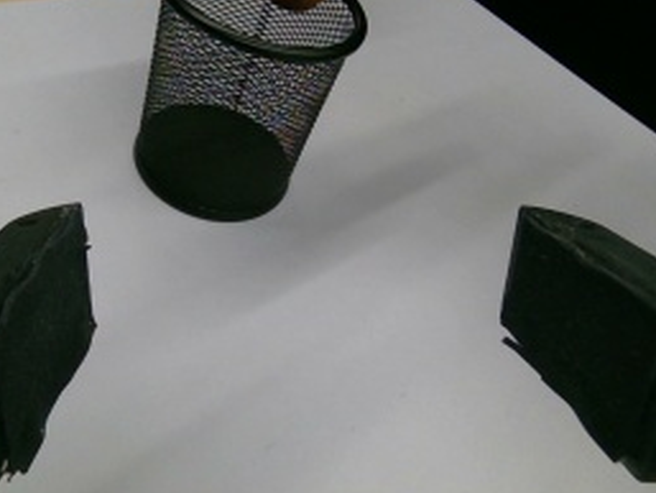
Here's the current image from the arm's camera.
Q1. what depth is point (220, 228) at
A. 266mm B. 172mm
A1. A

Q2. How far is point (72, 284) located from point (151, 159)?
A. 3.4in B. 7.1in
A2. B

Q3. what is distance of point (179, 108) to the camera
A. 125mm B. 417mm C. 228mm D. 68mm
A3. C

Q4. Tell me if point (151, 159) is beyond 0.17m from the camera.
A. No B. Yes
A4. B

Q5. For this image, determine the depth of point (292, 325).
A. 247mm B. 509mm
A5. A

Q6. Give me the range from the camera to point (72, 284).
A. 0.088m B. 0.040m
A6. A

